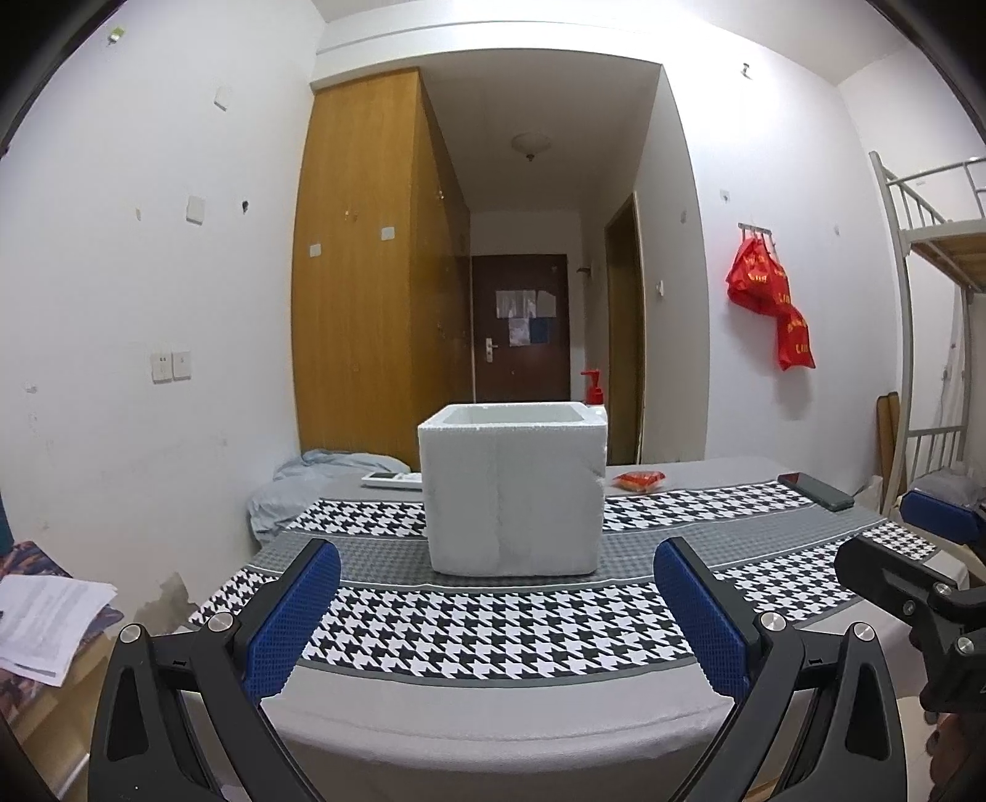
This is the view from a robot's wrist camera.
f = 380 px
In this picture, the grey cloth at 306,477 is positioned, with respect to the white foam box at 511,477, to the left.
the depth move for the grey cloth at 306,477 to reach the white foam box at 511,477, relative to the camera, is closer
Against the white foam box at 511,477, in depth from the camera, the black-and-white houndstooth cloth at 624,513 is farther.
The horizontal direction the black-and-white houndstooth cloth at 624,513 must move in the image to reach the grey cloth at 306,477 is left.
